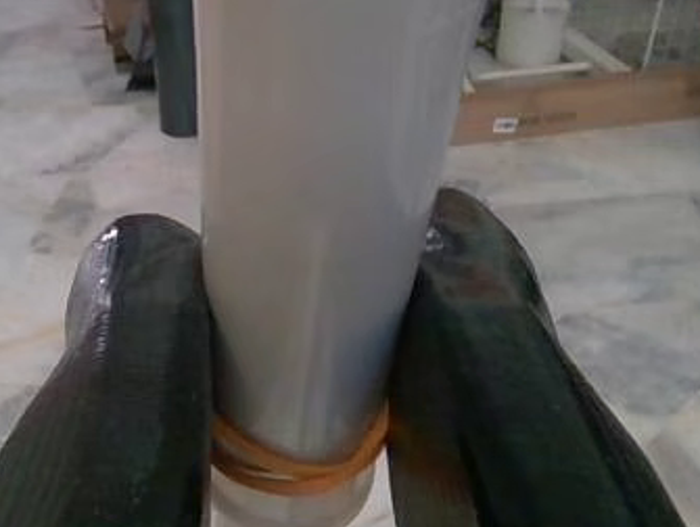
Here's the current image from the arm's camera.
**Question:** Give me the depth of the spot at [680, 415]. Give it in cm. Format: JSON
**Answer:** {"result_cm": 120.4}

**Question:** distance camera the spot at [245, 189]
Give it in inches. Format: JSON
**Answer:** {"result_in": 2.8}

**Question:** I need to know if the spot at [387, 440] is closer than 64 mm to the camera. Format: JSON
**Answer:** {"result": false}

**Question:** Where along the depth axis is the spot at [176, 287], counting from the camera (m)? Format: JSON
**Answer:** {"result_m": 0.085}

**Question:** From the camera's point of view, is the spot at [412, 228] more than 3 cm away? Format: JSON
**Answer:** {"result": true}

